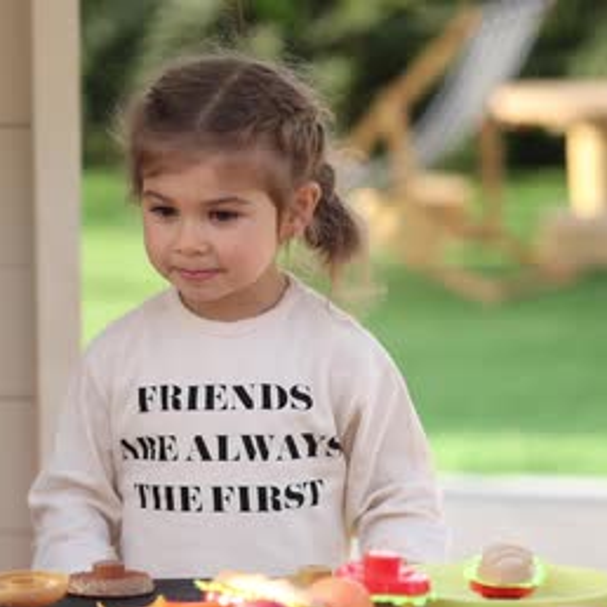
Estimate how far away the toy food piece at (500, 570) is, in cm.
224.4
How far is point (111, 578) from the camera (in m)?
2.35
